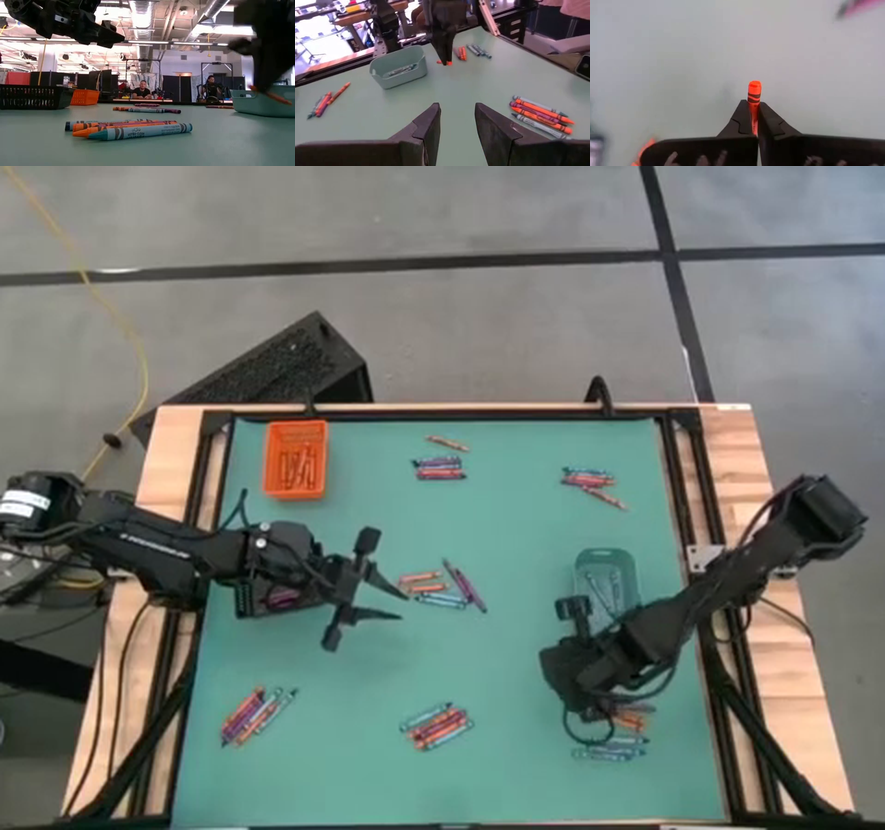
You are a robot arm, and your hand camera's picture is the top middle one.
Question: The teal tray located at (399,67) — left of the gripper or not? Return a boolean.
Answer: true

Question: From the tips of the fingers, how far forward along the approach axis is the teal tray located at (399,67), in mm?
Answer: 378

